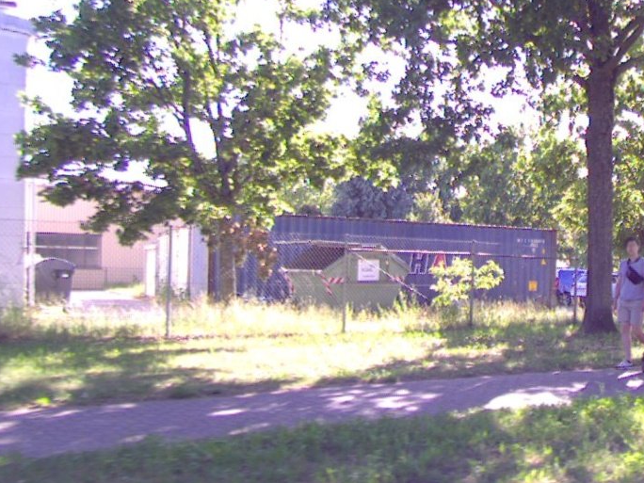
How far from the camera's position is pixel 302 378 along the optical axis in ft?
34.7

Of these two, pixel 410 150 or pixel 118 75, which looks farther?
pixel 118 75

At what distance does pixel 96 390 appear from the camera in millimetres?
9455

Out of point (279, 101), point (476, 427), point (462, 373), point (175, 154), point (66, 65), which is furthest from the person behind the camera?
point (279, 101)

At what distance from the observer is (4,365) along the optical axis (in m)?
10.7

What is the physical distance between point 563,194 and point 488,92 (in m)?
11.3

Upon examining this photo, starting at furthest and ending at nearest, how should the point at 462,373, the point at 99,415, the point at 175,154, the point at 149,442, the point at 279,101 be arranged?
the point at 279,101 > the point at 175,154 > the point at 462,373 > the point at 99,415 > the point at 149,442

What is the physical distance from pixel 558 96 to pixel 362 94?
4.31 metres

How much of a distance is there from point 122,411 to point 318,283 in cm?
1801

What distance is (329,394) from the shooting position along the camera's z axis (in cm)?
952

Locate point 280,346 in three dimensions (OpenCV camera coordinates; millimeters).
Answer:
(-587, 1490, 14066)

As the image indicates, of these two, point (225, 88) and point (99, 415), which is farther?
point (225, 88)

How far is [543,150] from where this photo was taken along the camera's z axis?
79.1 feet

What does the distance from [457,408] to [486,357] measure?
479 cm

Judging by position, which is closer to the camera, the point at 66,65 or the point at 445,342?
the point at 445,342

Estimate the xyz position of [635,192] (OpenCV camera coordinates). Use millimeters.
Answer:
(8845, -1378, 25441)

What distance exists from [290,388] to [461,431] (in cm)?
328

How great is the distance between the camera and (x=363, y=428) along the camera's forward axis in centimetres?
704

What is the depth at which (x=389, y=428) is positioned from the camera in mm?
7135

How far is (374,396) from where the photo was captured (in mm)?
9458

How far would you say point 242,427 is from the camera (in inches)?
294

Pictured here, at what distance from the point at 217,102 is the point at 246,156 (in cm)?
185

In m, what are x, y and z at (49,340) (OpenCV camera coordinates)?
(-3.76, 1.37, 14.07)
